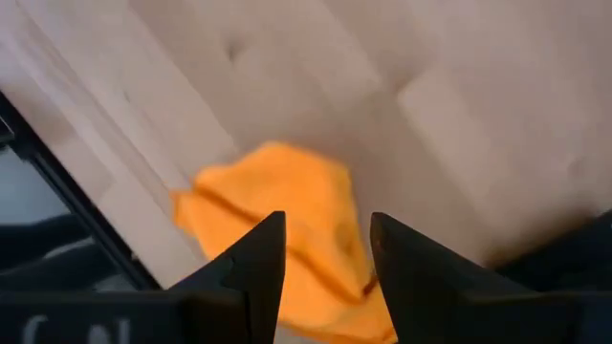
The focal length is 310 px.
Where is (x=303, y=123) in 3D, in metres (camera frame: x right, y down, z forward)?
(-0.002, -0.047, 0.293)

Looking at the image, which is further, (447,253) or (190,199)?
(190,199)

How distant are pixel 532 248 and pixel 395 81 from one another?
19.3 centimetres

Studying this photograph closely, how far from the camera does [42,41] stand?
1.092 ft

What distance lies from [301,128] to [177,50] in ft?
0.479

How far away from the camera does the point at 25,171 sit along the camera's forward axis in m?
0.365

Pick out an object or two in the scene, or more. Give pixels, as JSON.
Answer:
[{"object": "towel", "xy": [291, 229]}]

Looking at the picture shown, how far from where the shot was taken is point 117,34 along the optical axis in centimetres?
31.3

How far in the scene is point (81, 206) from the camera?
1.195ft

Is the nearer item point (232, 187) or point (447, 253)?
point (447, 253)

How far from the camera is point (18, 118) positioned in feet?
1.149

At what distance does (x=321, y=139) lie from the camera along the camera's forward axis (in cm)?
29.2

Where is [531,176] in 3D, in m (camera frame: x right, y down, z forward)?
(0.192, 0.003, 0.261)

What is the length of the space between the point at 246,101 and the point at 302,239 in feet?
0.464

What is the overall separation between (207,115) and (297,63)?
104mm

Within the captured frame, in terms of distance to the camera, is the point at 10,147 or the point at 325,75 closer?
the point at 325,75

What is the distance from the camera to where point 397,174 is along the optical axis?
0.285 m

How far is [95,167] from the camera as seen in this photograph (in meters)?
0.355
